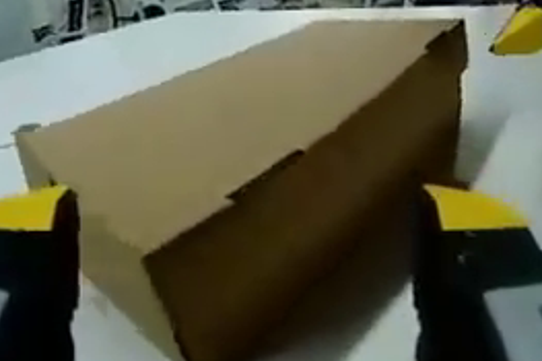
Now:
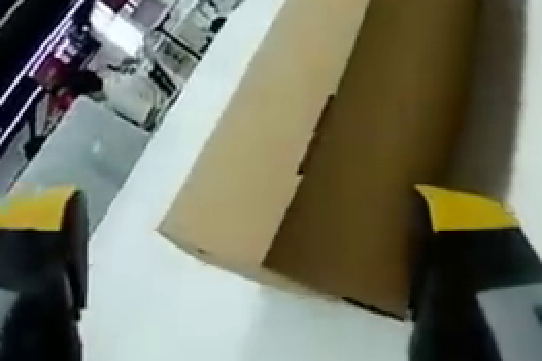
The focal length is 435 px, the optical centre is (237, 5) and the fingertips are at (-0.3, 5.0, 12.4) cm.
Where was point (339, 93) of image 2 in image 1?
[306, 153]
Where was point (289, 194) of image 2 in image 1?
[208, 211]
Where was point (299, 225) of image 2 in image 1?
[199, 244]
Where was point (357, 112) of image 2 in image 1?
[299, 182]
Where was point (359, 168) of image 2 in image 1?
[269, 231]
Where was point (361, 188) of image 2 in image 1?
[258, 251]
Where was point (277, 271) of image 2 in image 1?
[147, 272]
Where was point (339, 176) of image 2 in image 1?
[251, 226]
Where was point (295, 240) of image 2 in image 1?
[182, 256]
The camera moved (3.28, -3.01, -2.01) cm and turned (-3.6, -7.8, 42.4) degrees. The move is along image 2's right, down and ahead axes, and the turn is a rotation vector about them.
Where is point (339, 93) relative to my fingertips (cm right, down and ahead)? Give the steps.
In image 1: (306, 153)
Lens distortion: small
Without the rotation = (306, 153) rotated by (3.6, 7.8, -42.4) degrees = (438, 23)
Disparity in x = 438 - 339 = 99 px
Pixels from centre = 438 - 237 = 201 px
Depth = (focal length * move right - pixels from centre * move ahead) / disparity = (435 * 3.28 - 201 * (-2.01)) / 99 = (1426.8 - (-404.01)) / 99 = 1830.81 / 99 = 18.5 cm
Right of the camera: about 4.5 cm
Down from the camera: about 3.9 cm
Offset = (right, down, depth) - fingertips = (4.5, 3.9, 18.5) - (-0.3, 5.0, 12.4) = (4.8, -1.1, 6.1) cm
If I closed now, would that point be between the fingertips? no
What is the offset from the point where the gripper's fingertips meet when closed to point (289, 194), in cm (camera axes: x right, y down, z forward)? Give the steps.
In image 1: (208, 211)
Lens distortion: noticeable, but triangulation still works here
Without the rotation = (208, 211) rotated by (3.6, 7.8, -42.4) degrees = (399, 130)
Disparity in x = 399 - 289 = 110 px
Pixels from centre = 399 - 237 = 162 px
Depth = (focal length * move right - pixels from centre * move ahead) / disparity = (435 * 3.28 - 162 * (-2.01)) / 110 = (1426.8 - (-325.62)) / 110 = 1752.42 / 110 = 15.9 cm
Right of the camera: about 2.1 cm
Down from the camera: about 7.5 cm
Offset = (right, down, depth) - fingertips = (2.1, 7.5, 15.9) - (-0.3, 5.0, 12.4) = (2.4, 2.5, 3.5) cm
If I closed now, would that point be between the fingertips? no
